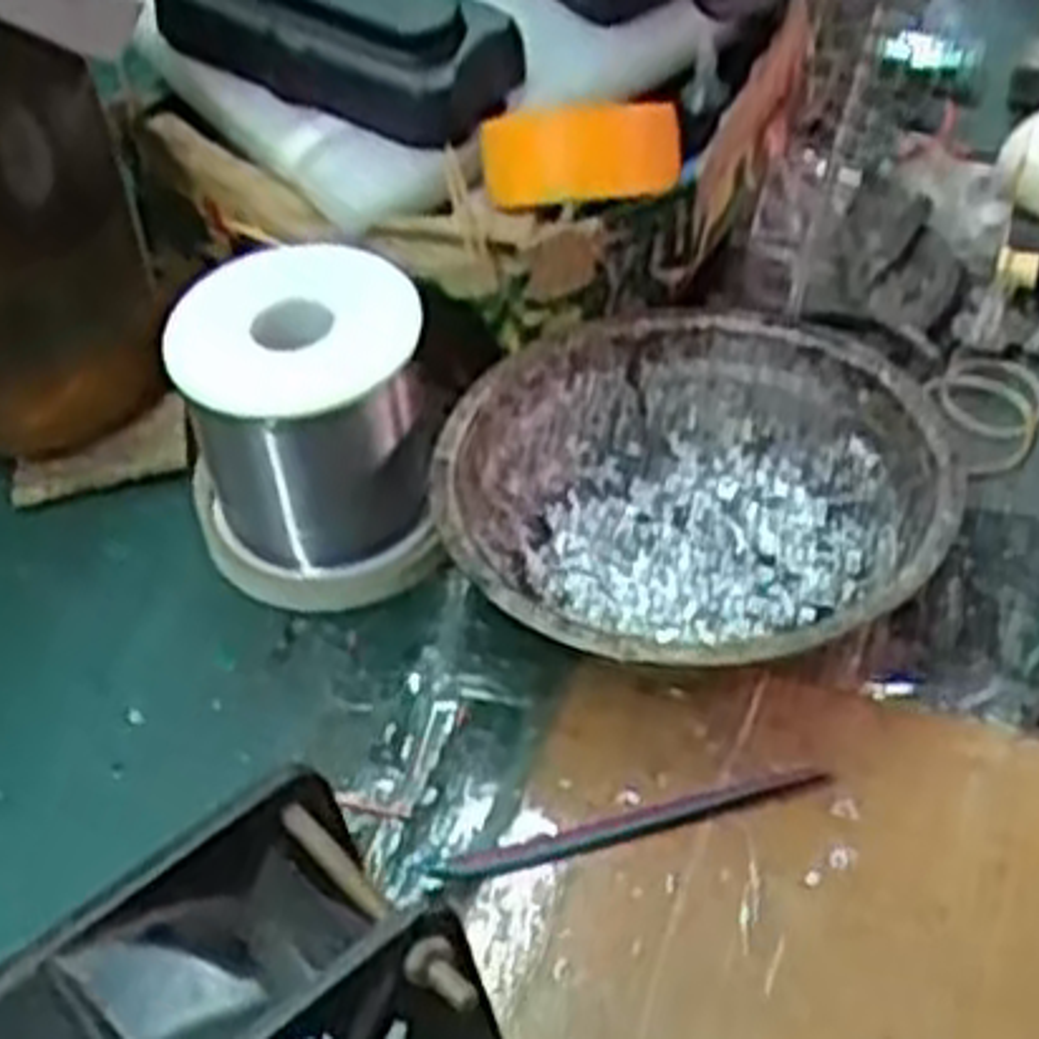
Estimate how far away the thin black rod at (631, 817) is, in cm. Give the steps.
Opposite edges: (439, 876), (826, 773)
Real size ≈ 9.3 cm
Apparent size = √((826 − 439)² + (876 − 773)²) = 400 px
Focal length ≈ 1650 px
Distance from the camera = focal length × real size / apparent size = 1650 × 9.3 / 400 = 38.4 cm
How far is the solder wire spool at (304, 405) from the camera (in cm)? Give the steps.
Opposite edges: (304, 243), (304, 612)
Real size ≈ 10.0 cm
Apparent size = 612 − 243 = 369 px
Distance from the camera = focal length × real size / apparent size = 1650 × 10.0 / 369 = 44.7 cm
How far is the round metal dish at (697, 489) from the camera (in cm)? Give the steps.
Opposite edges: (429, 486), (965, 486)
Real size ≈ 13.8 cm
Apparent size = 965 − 429 = 536 px
Distance from the camera = focal length × real size / apparent size = 1650 × 13.8 / 536 = 42.5 cm
